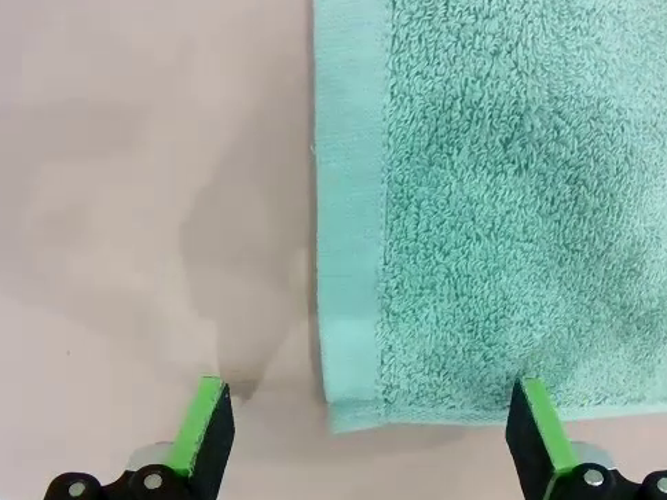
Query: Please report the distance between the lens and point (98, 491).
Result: Point (98, 491) sits about 8.3cm away.
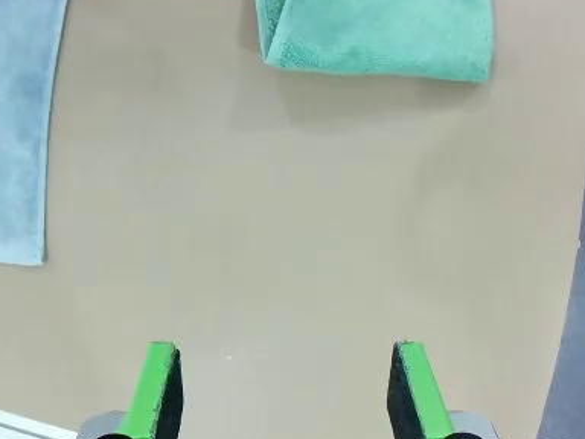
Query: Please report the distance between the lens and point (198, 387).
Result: Point (198, 387) sits about 45.5cm away.
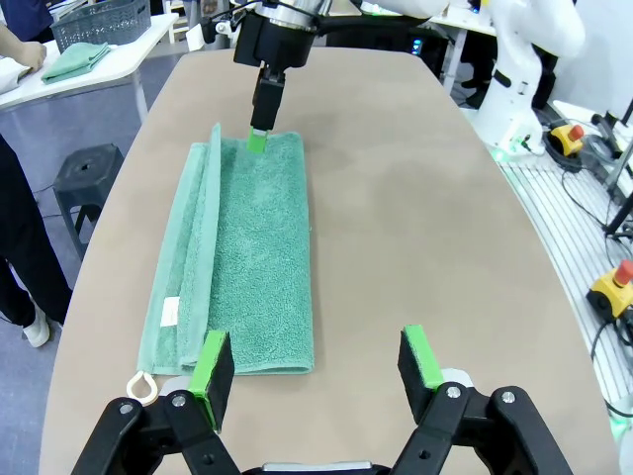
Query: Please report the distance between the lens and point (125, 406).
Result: Point (125, 406) sits about 9.1cm away.
